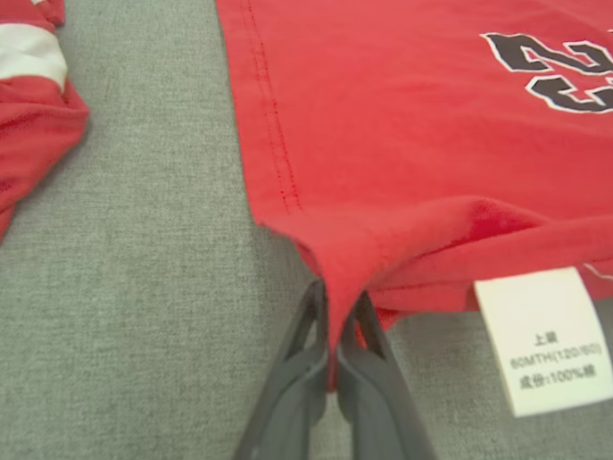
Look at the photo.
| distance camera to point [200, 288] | 0.14 m. |
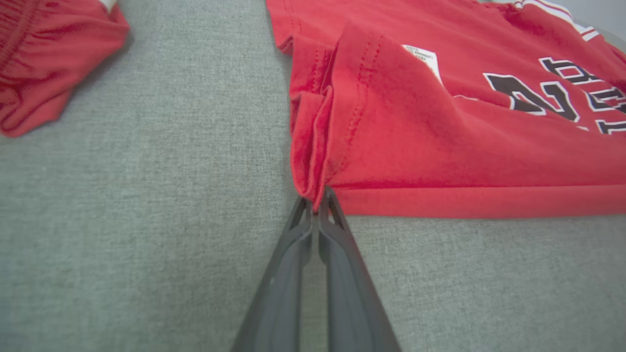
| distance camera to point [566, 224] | 0.13 m. |
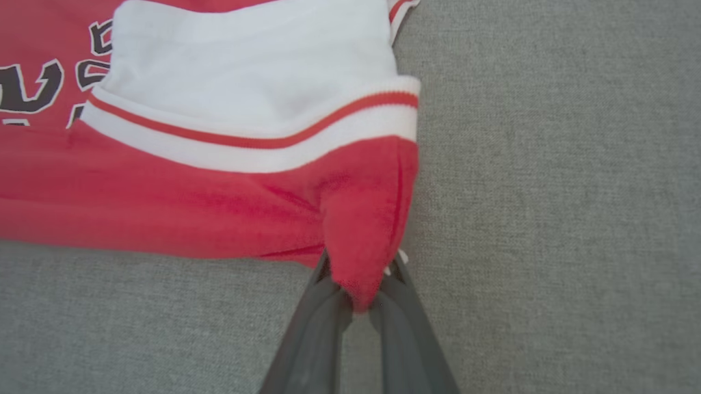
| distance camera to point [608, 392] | 0.10 m. |
